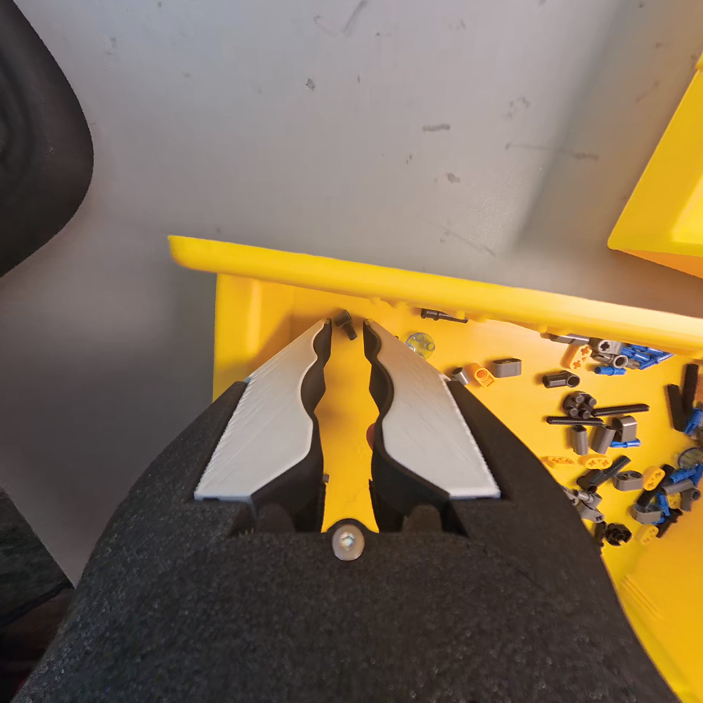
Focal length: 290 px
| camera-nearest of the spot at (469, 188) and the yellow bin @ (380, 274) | The yellow bin @ (380, 274). |
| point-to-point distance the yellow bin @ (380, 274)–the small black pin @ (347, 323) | 10 centimetres. |
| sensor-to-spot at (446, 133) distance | 13 centimetres. |
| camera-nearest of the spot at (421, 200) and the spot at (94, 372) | The spot at (421, 200). |
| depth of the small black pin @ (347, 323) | 15 centimetres. |
